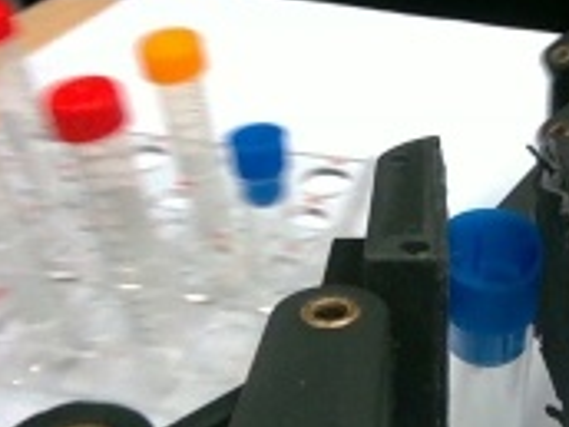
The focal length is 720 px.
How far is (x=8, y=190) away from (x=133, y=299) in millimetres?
55

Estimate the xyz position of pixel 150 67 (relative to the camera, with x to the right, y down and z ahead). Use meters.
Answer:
(-0.042, -0.047, 0.243)

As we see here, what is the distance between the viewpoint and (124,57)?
512mm

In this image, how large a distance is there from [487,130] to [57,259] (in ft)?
0.80

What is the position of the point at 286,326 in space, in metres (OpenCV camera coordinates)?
(0.000, 0.011, 0.071)

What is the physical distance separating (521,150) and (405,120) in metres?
0.07

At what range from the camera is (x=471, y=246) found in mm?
88

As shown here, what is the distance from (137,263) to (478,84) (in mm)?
272

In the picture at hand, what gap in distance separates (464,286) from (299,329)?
2.6cm

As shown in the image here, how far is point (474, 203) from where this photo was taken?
34.7cm

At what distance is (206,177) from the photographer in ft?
0.90

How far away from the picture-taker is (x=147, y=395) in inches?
11.16

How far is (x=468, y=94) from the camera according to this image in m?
0.43

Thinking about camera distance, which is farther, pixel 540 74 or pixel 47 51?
pixel 47 51

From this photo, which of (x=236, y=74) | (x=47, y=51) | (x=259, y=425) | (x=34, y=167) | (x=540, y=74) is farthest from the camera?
(x=47, y=51)

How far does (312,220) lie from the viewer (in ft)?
0.81

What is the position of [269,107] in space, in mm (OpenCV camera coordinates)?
(-7, -64, 440)

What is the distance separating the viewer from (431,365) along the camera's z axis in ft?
0.26

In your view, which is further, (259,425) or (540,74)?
(540,74)

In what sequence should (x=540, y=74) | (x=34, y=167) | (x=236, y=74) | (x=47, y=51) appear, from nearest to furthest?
(x=34, y=167) → (x=540, y=74) → (x=236, y=74) → (x=47, y=51)

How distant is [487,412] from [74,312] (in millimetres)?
209

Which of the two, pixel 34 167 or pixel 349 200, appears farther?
pixel 34 167

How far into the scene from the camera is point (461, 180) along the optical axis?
0.36 meters
